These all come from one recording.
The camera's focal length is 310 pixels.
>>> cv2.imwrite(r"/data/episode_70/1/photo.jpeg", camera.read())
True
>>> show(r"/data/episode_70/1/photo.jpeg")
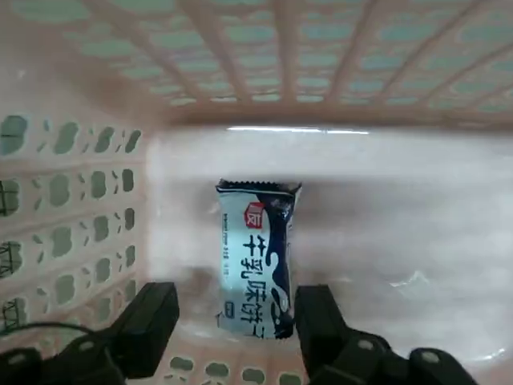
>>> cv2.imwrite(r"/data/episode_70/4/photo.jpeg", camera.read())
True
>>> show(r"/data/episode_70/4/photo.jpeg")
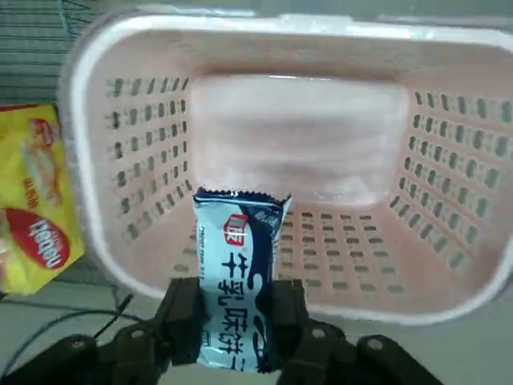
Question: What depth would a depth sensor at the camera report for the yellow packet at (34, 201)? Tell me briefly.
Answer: About 34.2 centimetres from the camera.

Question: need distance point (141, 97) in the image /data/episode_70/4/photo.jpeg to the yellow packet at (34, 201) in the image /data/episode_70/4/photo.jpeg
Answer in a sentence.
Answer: I'd say 20.4 centimetres.

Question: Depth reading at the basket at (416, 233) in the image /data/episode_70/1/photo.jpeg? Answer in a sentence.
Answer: The camera is 18.3 centimetres from the basket at (416, 233) in the image /data/episode_70/1/photo.jpeg.

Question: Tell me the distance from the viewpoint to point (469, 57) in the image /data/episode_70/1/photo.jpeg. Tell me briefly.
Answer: Depth: 9.8 centimetres.

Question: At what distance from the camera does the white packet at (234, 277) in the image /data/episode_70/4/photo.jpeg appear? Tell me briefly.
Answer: 11.8 centimetres from the camera.

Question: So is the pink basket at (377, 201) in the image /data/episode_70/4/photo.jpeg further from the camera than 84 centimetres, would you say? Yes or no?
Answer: No.

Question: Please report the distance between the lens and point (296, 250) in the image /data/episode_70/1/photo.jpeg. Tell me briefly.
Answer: Approximately 19.1 centimetres.

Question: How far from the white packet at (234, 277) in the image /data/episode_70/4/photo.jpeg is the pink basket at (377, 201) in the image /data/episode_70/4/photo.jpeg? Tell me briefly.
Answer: Somewhere around 28.4 centimetres.

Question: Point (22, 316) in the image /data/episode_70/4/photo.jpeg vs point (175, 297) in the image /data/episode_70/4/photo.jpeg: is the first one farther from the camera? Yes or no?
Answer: Yes.

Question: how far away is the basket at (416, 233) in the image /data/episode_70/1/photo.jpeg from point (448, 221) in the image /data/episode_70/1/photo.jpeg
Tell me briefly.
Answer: Looks like 1.9 centimetres.

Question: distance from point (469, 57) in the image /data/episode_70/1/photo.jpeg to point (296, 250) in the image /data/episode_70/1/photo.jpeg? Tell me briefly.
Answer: Around 12.9 centimetres.

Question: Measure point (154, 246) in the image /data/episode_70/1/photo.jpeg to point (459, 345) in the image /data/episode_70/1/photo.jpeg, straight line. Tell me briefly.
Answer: 20.0 centimetres

